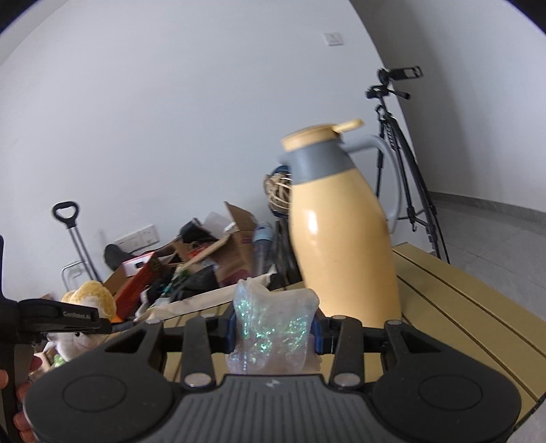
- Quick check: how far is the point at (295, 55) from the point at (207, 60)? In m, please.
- 0.436 metres
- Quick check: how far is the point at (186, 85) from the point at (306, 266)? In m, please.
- 1.142 metres
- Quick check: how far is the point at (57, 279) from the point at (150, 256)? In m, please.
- 0.926 metres
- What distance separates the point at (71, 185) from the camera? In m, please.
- 1.065 metres
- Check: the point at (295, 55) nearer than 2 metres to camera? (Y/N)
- Y
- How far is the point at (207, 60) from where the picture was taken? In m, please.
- 0.975 metres
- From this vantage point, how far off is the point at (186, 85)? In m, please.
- 1.002 metres
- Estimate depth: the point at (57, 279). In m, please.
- 1.179 metres
